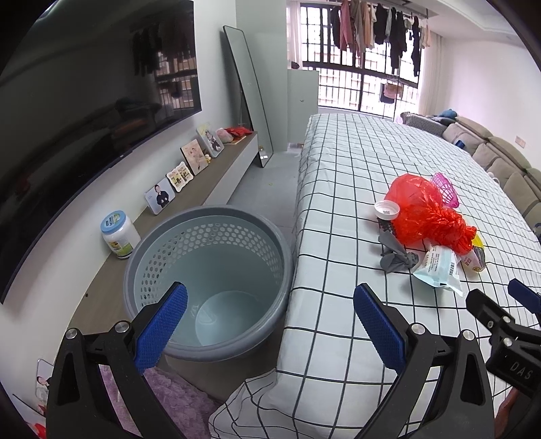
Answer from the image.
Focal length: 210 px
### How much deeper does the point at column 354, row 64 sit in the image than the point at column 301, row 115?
63 cm

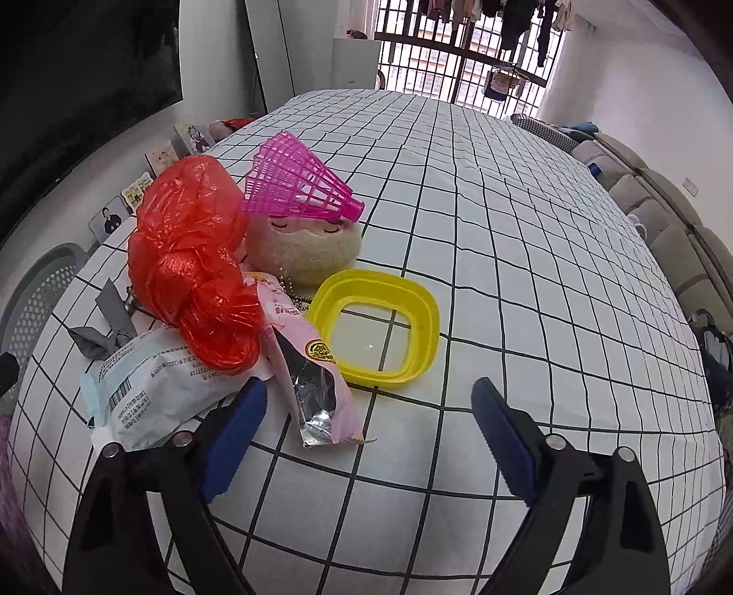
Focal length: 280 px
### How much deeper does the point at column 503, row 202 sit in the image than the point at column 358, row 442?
17 cm

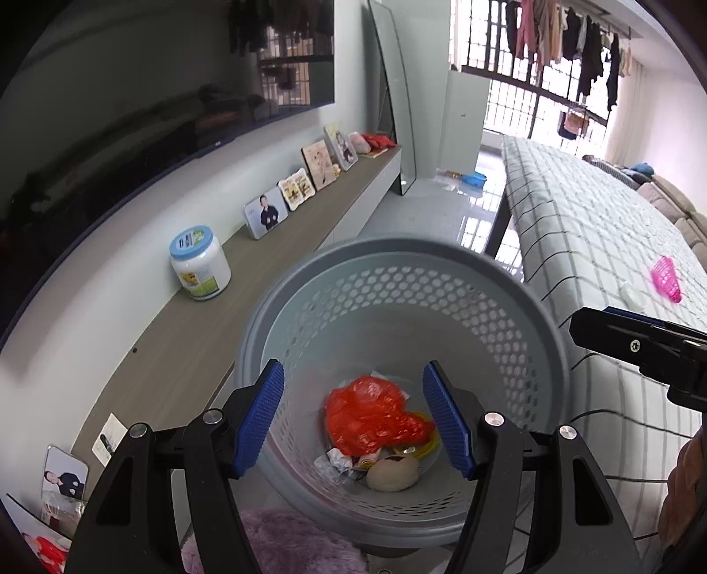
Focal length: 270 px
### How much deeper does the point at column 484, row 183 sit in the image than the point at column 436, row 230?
54 cm

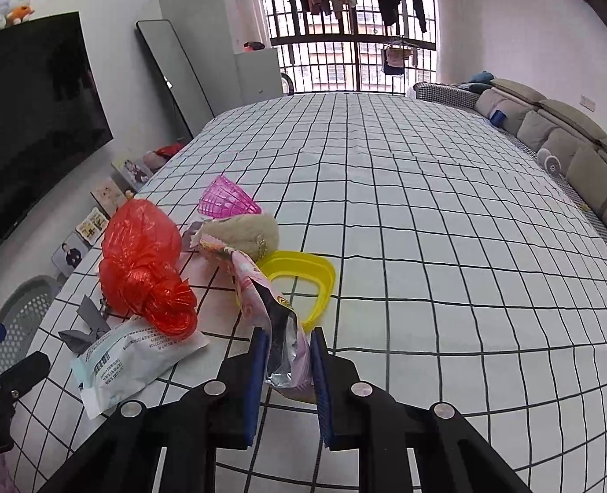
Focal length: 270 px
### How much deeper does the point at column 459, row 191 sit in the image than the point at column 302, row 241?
6 cm

